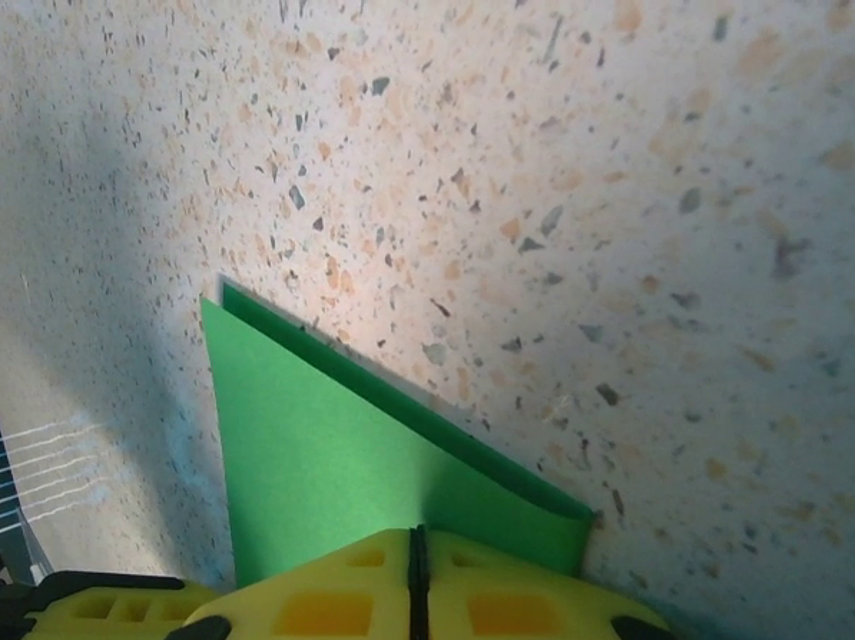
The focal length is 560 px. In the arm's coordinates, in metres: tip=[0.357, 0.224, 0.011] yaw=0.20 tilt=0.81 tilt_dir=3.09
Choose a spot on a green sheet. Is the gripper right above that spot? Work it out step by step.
Green sheet: at (337, 458)
Going straight down, the gripper lands at: (433, 548)
Gap right in the image: about -0.026 m
Gap up in the image: about 0.008 m
Image right, in the arm's axes = (cos(yaw), sin(yaw)) = (cos(0.20), sin(0.20)) = (0.980, 0.199)
Image up, in the arm's axes = (-sin(yaw), cos(yaw)) = (-0.199, 0.980)
Move = gap right * image right + gap up * image up = -0.026 * (0.980, 0.199) + 0.008 * (-0.199, 0.980) = (-0.027, 0.003) m
Goal = tip + move = (0.357, 0.224) + (-0.027, 0.003) = (0.330, 0.227) m
Length of the move = sqrt((-0.027)^2 + 0.003^2) = 0.027 m
Lined up (within 0.02 m)? 0.027 >= 0.02, so no
